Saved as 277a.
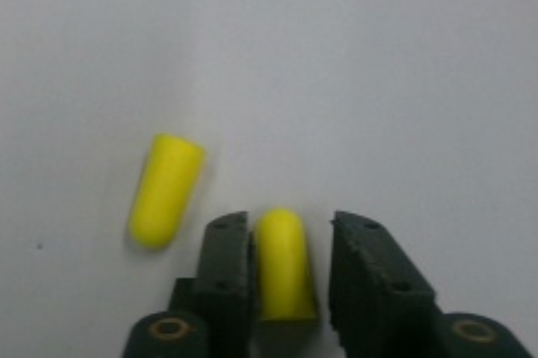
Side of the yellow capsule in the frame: left.
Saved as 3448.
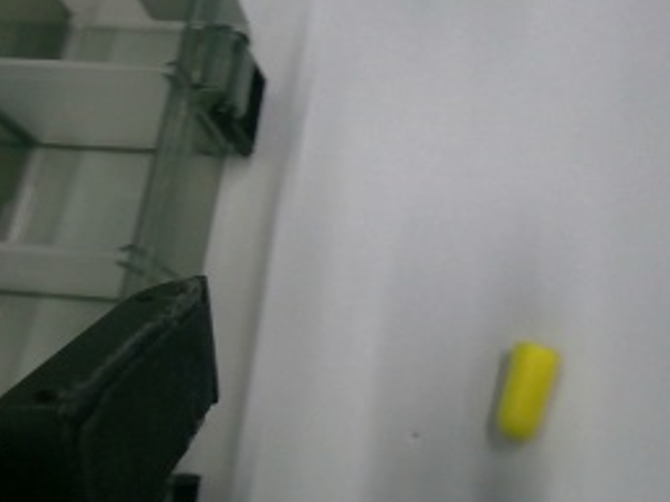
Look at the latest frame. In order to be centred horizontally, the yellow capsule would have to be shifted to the left.
